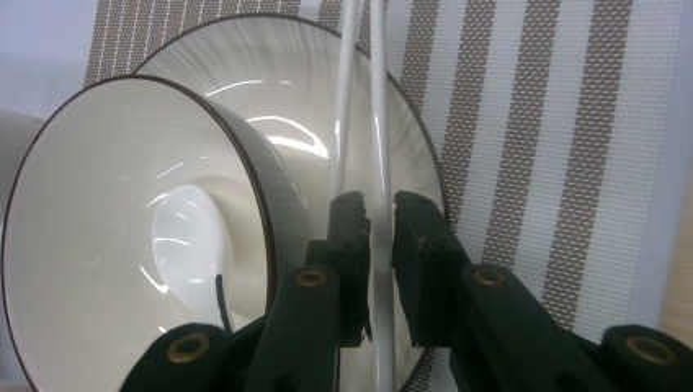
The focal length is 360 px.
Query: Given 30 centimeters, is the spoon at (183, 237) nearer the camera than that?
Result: yes
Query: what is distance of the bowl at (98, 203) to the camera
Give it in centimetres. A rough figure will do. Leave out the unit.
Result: 14
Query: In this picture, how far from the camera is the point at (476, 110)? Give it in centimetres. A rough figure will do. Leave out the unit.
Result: 14
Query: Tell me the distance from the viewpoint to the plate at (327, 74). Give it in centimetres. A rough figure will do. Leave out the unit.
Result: 15
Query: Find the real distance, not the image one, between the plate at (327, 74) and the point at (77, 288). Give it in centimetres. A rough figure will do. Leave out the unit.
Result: 13
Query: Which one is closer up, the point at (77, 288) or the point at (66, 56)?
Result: point at (77, 288)
